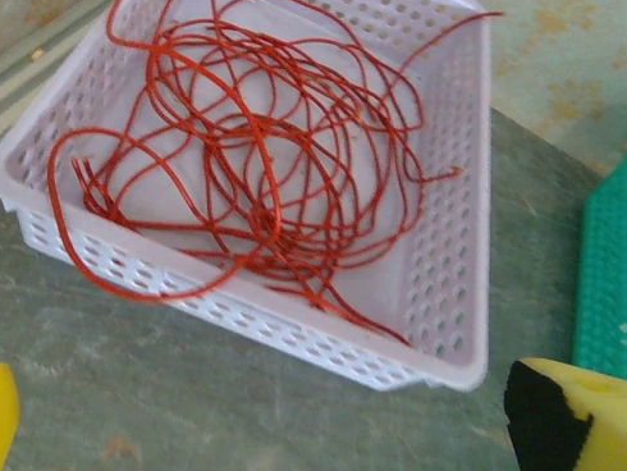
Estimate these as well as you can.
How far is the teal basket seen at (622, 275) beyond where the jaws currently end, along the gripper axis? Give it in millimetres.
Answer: The forward distance from the fingertips along the gripper's pointing direction to the teal basket seen at (622, 275) is 223 millimetres.
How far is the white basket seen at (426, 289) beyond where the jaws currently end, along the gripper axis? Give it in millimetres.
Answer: The forward distance from the fingertips along the gripper's pointing direction to the white basket seen at (426, 289) is 193 millimetres.
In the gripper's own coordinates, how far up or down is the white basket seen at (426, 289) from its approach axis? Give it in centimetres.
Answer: The up/down move of the end effector in its own frame that lines it up with the white basket seen at (426, 289) is 12 centimetres down.
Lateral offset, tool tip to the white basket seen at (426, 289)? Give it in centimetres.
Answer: In the left-right direction, the white basket seen at (426, 289) is displaced from the claw by 11 centimetres right.
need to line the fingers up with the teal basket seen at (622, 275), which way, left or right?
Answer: The teal basket seen at (622, 275) lies to the gripper's right.
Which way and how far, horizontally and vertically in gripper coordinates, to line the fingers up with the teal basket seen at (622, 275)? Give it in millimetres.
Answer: To line the gripper up with the teal basket seen at (622, 275) in its own frame, it should move 253 millimetres right and 125 millimetres down.
